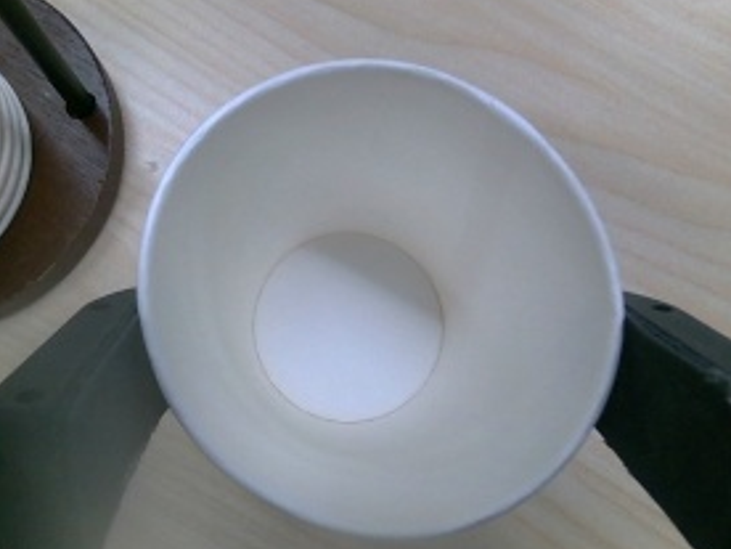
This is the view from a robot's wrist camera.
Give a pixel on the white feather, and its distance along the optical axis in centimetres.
The camera can't see the white feather from here.
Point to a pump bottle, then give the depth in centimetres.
I don't see any pump bottle in this image.
